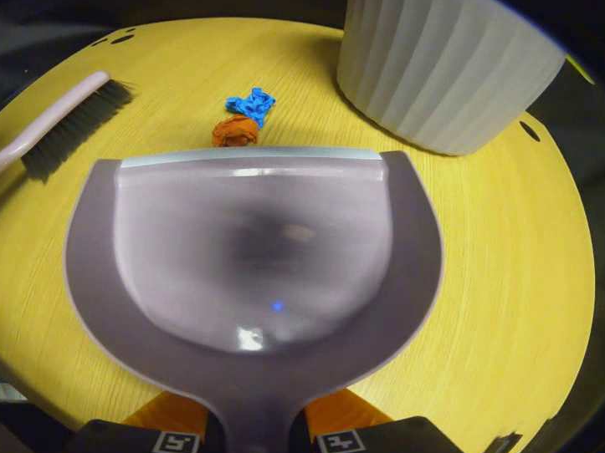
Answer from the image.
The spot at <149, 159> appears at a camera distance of 15 centimetres.
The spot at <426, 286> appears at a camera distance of 13 centimetres.
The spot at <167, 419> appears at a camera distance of 7 centimetres.
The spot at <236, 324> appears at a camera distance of 14 centimetres.
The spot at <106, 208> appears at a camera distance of 14 centimetres.
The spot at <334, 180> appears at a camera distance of 17 centimetres.
